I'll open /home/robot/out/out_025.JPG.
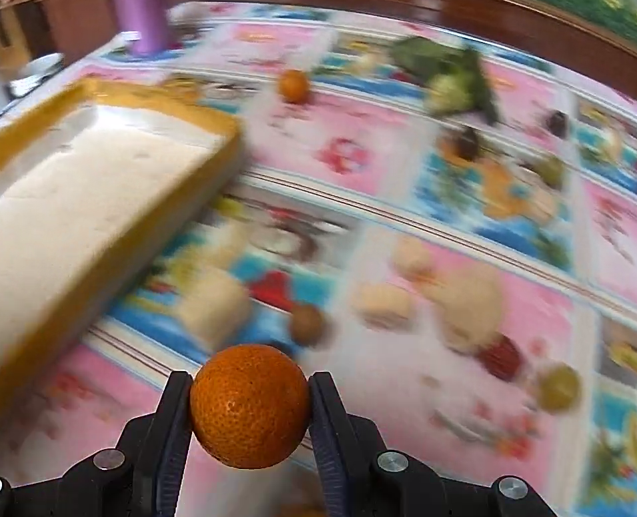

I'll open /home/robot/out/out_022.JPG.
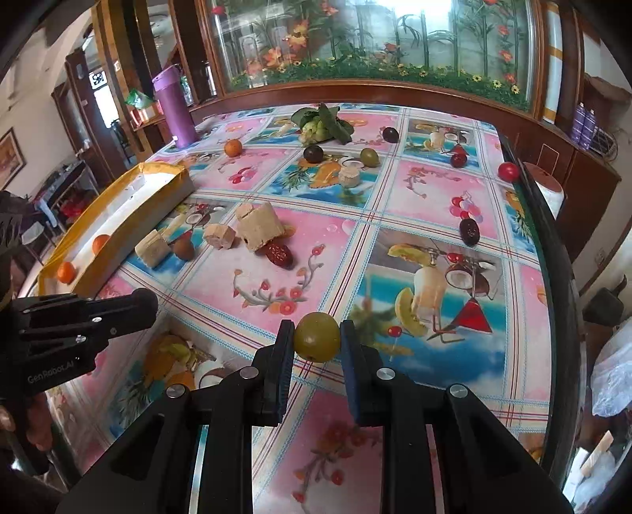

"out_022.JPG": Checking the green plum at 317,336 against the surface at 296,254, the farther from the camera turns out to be the surface at 296,254.
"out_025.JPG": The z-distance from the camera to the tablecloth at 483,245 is 25.1 centimetres.
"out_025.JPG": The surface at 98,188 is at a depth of 27.4 centimetres.
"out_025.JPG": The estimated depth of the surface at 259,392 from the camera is 9.8 centimetres.
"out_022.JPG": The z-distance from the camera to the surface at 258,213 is 19.3 centimetres.
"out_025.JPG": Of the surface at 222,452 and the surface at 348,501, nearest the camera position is the surface at 348,501.
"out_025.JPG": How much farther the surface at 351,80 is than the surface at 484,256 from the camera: 14.7 centimetres.
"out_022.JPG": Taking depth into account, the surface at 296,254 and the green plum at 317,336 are 11.1 centimetres apart.
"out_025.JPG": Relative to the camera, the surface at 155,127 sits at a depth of 30.5 centimetres.
